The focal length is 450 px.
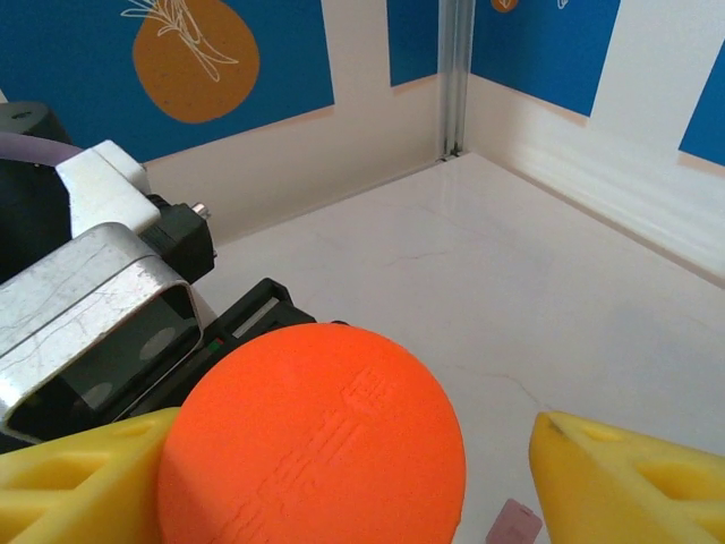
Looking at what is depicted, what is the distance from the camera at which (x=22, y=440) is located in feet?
0.275

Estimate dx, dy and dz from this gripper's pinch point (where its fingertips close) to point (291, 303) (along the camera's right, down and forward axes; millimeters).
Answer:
(-27, -22, 75)

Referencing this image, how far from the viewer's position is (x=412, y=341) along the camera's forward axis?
1.658 feet

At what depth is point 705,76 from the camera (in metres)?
0.474

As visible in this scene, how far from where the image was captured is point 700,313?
0.498 metres

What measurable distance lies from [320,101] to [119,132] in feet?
0.968

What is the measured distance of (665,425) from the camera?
405mm

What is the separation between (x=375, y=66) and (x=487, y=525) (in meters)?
0.654

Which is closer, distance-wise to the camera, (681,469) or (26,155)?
(681,469)

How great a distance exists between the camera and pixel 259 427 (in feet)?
0.233

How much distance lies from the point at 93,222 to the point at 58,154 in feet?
0.087

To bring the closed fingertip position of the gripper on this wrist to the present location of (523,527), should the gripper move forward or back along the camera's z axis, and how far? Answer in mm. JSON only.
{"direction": "forward", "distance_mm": 227}

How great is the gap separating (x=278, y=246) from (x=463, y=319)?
0.294 metres

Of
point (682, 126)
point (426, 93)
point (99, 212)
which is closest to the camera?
point (99, 212)

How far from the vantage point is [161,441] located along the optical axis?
0.251 feet

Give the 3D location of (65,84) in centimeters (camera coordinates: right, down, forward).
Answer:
(-35.0, -22.3, 52.3)

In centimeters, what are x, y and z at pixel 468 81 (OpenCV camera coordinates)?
(19.3, -34.1, 79.1)

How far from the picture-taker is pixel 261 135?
686 millimetres

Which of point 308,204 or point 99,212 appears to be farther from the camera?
point 308,204

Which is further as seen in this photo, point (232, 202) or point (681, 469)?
point (232, 202)

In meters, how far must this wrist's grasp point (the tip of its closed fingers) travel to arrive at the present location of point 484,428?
0.364

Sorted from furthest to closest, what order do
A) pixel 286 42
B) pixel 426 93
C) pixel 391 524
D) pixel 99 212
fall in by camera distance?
pixel 426 93, pixel 286 42, pixel 99 212, pixel 391 524

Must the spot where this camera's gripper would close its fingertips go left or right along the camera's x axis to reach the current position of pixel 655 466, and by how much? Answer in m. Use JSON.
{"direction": "right", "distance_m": 0.045}

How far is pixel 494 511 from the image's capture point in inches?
14.33

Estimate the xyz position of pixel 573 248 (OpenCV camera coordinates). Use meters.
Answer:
(0.288, -0.031, 0.598)

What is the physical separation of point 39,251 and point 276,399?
0.131 m

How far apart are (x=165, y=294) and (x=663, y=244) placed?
66.4 centimetres
